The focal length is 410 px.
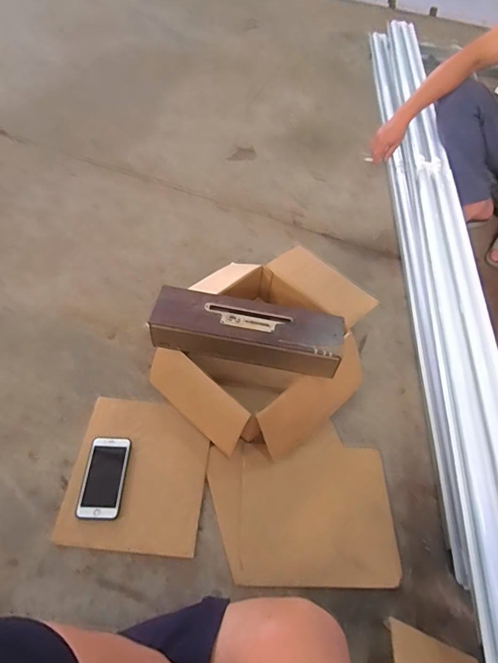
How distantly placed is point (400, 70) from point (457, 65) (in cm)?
93.6

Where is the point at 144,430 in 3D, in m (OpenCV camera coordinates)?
(-0.224, 0.213, 0.886)

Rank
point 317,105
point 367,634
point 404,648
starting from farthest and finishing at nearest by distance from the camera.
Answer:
point 317,105
point 367,634
point 404,648

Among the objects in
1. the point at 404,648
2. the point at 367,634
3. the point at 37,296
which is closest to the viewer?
the point at 404,648

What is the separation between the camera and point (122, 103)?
1.677m

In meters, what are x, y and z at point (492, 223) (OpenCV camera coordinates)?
(0.871, -0.387, 1.475)

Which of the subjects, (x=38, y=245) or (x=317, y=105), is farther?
(x=317, y=105)

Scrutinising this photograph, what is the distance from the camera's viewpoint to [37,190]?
1.358 m

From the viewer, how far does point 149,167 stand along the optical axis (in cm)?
152.3

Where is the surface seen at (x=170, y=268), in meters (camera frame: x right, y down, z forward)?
(-0.227, -0.182, 1.194)

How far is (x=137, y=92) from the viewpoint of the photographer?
1.742 meters

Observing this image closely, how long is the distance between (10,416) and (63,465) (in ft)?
0.601

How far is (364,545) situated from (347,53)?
2.510 m

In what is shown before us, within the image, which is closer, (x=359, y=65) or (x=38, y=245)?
(x=38, y=245)

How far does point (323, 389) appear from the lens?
0.844 meters

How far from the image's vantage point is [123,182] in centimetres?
133.3

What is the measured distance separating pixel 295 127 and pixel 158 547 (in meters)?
1.642

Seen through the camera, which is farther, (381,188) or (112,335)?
(381,188)

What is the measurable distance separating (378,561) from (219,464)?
35.0 centimetres

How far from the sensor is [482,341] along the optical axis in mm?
863

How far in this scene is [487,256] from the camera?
133.5cm

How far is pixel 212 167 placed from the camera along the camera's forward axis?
1552 mm

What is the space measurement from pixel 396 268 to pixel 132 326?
820 mm
